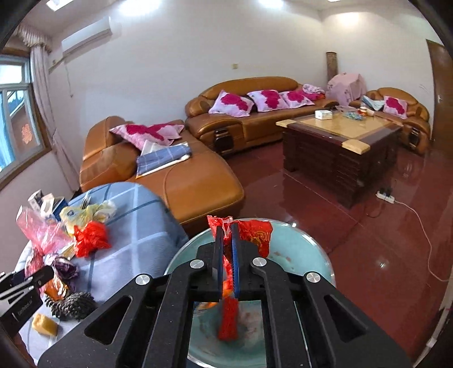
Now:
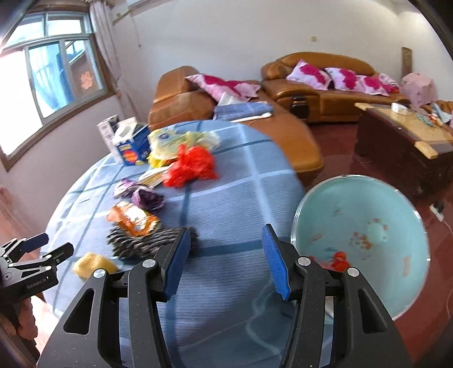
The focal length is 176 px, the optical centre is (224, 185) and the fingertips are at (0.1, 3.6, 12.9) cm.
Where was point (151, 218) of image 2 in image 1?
[64, 287]
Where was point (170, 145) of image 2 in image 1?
[77, 220]
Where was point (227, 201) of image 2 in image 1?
[114, 268]
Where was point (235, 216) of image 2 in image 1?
[117, 281]
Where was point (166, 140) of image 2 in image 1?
[72, 216]
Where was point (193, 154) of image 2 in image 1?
[89, 230]
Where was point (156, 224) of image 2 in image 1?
[66, 291]
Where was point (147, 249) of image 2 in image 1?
[66, 309]
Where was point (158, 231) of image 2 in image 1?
[67, 296]
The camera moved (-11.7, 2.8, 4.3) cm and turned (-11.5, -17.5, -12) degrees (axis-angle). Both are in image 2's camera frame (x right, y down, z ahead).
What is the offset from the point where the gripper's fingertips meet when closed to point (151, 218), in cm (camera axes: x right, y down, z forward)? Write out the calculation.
Match in image 1: (64, 287)
Lens distortion: too large to triangulate
Depth by eye ≈ 18.4 cm
Right of the camera ≈ -8.2 cm
Down from the camera ≈ 3.7 cm
From the fingertips = (right, down, depth) - fingertips = (-8.2, 3.7, 18.4) - (0.1, 3.6, 12.9) = (-8.3, 0.1, 5.5) cm
Between the fingers? no
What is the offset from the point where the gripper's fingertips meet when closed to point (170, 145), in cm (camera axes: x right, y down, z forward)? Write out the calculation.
Match in image 1: (77, 220)
Lens distortion: too large to triangulate
Depth by eye ≈ 29.7 cm
Right of the camera ≈ -9.5 cm
Down from the camera ≈ -7.2 cm
From the fingertips = (right, down, depth) - fingertips = (-9.5, -7.2, 29.7) - (0.1, 3.6, 12.9) = (-9.6, -10.8, 16.8) cm
Between the fingers? no
